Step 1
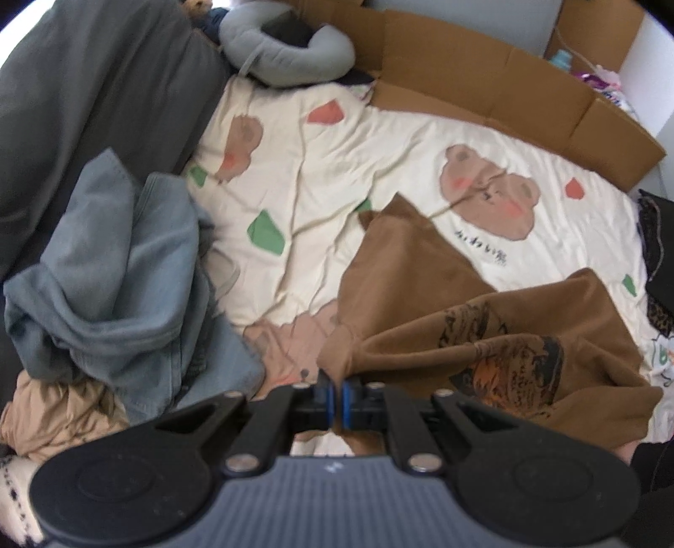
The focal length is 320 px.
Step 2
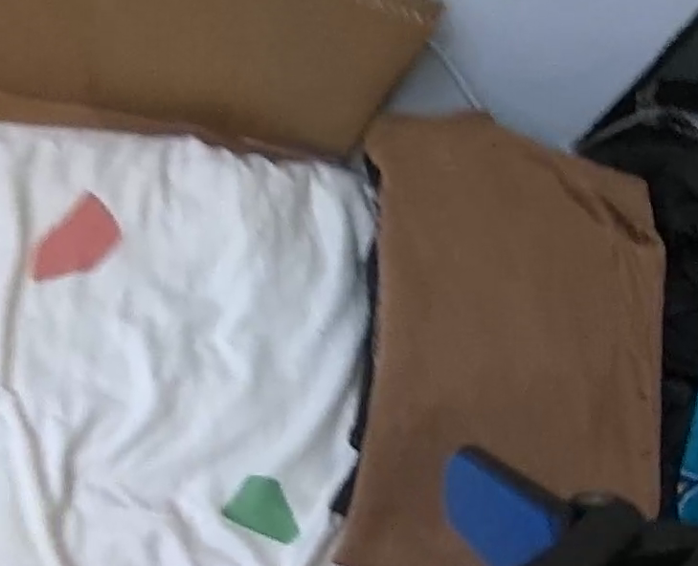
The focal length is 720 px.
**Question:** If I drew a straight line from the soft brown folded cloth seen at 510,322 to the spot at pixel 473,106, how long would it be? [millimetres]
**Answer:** 189

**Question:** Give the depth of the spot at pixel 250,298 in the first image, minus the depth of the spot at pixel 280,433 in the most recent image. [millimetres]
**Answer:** -65

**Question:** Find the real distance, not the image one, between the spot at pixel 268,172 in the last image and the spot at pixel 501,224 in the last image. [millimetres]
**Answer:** 192

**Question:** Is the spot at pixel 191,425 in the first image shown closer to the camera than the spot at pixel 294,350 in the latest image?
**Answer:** yes

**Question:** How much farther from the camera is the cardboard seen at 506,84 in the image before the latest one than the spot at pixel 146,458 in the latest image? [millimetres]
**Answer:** 71

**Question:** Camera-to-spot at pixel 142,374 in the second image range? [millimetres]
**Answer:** 461

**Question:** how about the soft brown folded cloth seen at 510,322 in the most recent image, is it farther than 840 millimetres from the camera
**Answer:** no

